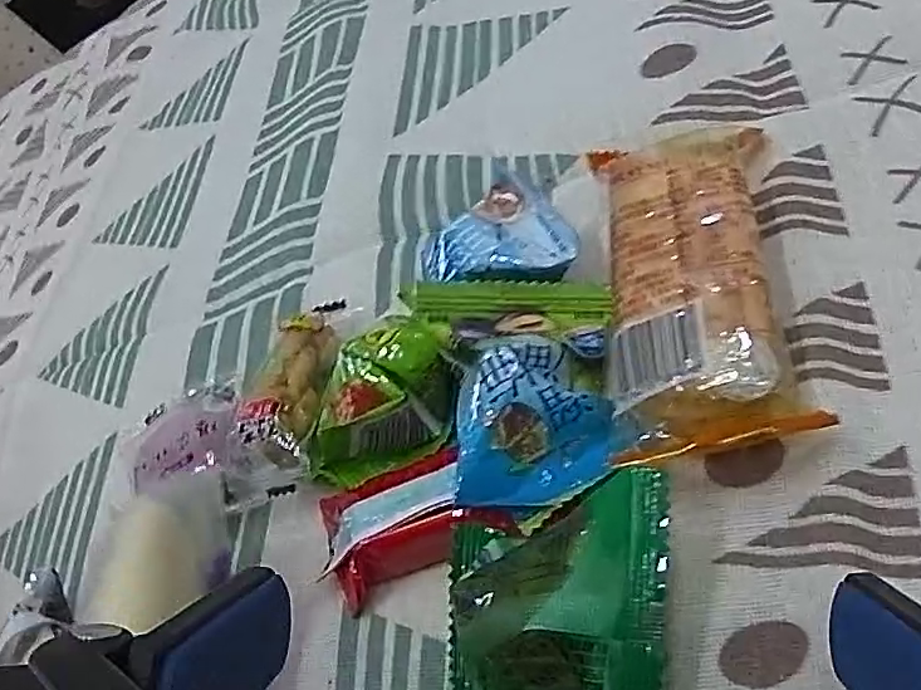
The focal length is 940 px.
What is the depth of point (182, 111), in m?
0.446
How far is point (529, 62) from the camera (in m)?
0.321
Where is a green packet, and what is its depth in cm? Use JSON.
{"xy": [554, 617], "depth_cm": 16.4}
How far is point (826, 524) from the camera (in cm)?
18.8
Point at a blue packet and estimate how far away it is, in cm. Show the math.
Location: (513, 231)
Endpoints: (439, 229), (570, 227)
Apparent size = sqrt((570 - 439)^2 + (229 - 227)^2) = 131 px
True size: about 3.6 cm
Depth = focal length * true size / apparent size = 940 * 3.6 / 131 = 25.8 cm
